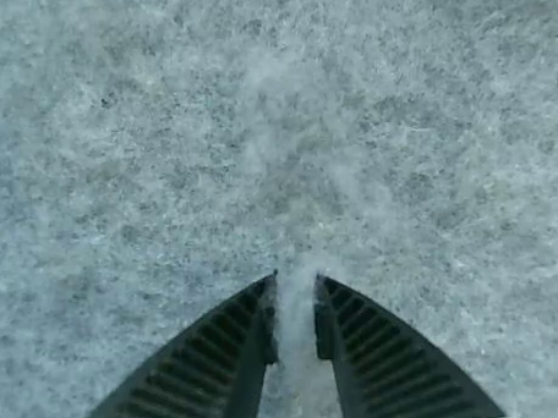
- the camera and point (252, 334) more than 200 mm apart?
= no
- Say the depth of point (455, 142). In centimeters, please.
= 13.3
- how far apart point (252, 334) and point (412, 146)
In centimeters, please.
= 6.1
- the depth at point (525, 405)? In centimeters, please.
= 12.7
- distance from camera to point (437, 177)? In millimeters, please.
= 133
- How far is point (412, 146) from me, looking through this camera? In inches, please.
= 5.3
